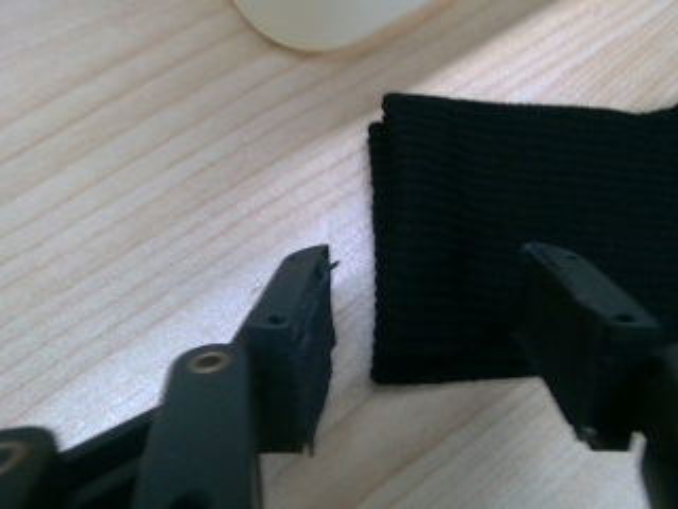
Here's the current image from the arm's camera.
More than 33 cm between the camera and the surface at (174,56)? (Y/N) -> N
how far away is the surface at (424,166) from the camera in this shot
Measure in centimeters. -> The surface at (424,166) is at a depth of 12.5 cm.
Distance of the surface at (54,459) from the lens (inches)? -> The surface at (54,459) is at a depth of 2.2 in.
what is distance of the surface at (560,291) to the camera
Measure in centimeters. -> Along the camera's viewing axis, the surface at (560,291) is 7.7 cm out.
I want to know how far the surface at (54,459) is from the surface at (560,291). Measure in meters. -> The actual distance between the surface at (54,459) and the surface at (560,291) is close to 0.077 m.
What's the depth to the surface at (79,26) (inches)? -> The z-distance from the camera to the surface at (79,26) is 5.9 in.
